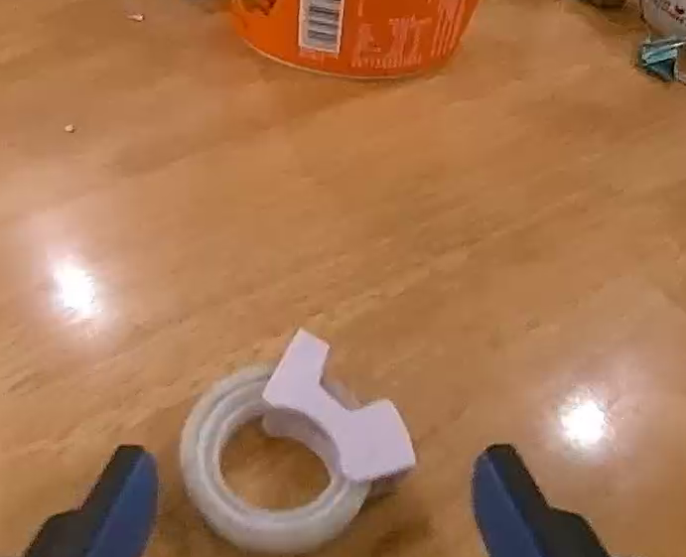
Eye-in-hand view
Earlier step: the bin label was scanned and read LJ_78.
1. What's the camera's distance to the white tape roll @ (269, 489)? Report lengths in centimetres. Just the number.
13.1
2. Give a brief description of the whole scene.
Two dark gripper fingers reach in from the bottom of the view, with a whitish ring and a pale angular piece between them on a shiny wood-toned surface. An orange container with a barcode is cut off by the top edge, and a few small items are partly visible in the top right corner. Two bright reflections of light show on the surface.
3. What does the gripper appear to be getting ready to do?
It seems to be lining up to grasp the ring-shaped object that lies between its two fingers.
4. Estimate the camera's range to the point at (548, 267). Report lengths in centimetres. Just the number.
18.4
5. Is the camera closer to the point at (289, 312) than to the white plastic clip @ (334, 410)?
no
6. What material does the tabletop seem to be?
Varnished wood
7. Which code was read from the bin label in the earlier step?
The bin label read LJ_78.
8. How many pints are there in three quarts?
Six pints
9. Can you tell if the wooden table @ (219, 181) is more than 8 cm away from the camera?
yes
